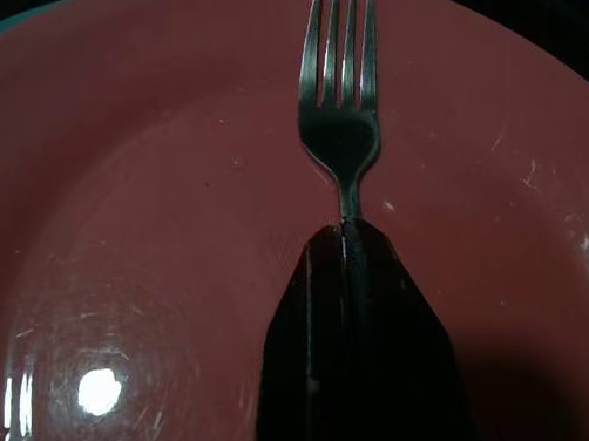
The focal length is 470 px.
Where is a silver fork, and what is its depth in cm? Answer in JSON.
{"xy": [339, 128], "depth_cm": 13.1}
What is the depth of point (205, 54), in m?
0.13
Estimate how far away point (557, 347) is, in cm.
11.7
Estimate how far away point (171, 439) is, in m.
0.10
